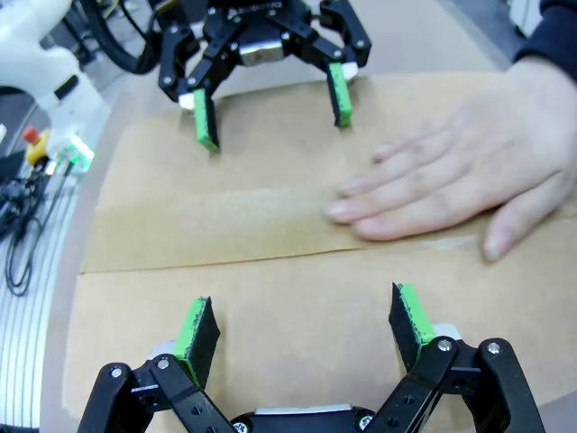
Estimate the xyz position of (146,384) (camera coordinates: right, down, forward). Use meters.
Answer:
(-0.047, 0.053, 0.093)

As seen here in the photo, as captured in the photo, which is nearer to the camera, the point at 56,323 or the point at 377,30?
the point at 56,323

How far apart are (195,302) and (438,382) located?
10.3 cm

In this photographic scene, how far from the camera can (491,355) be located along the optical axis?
0.084 metres

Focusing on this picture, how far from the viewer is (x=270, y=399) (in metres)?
0.134

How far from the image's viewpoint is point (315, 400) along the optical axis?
0.130 m

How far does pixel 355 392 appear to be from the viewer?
130 mm

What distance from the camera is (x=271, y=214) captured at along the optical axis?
18.7 cm

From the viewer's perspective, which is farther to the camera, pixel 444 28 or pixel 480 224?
pixel 444 28

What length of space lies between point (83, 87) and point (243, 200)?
1.759 feet

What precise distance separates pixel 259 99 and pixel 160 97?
0.943 ft

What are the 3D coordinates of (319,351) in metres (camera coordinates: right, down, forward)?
(0.014, 0.059, 0.143)

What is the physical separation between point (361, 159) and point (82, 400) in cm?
22.3

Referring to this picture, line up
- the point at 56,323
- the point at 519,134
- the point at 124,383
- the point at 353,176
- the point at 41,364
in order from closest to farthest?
the point at 124,383
the point at 519,134
the point at 353,176
the point at 56,323
the point at 41,364

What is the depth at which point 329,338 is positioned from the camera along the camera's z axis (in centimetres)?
14.5

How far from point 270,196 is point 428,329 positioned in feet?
0.392

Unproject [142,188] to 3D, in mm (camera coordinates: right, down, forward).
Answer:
(-103, -25, 215)

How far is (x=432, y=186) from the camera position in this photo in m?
0.160

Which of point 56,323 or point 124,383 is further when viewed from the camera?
point 56,323

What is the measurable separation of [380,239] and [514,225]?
7.2 cm

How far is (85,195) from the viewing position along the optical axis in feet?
1.243

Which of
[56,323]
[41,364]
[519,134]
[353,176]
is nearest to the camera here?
[519,134]

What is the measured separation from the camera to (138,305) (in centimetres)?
17.0
